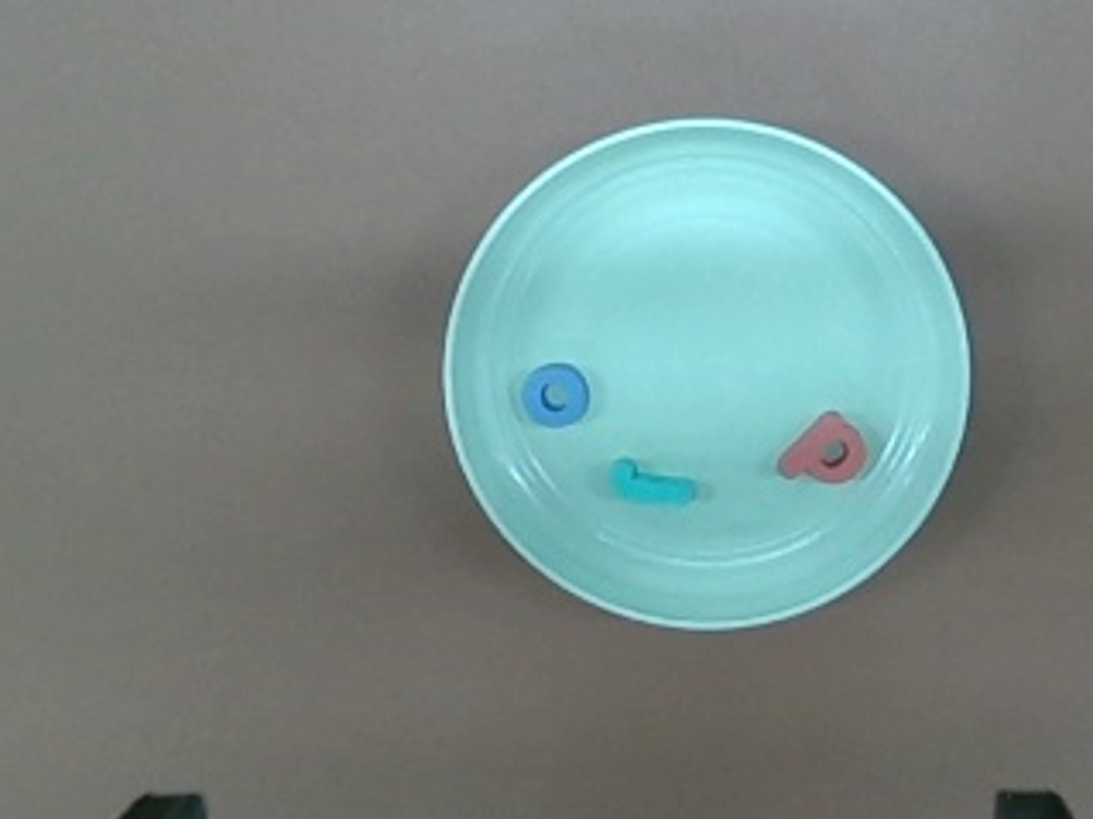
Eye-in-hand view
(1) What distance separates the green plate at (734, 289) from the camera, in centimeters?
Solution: around 51.4 centimeters
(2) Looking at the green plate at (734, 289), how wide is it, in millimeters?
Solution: around 196 millimeters
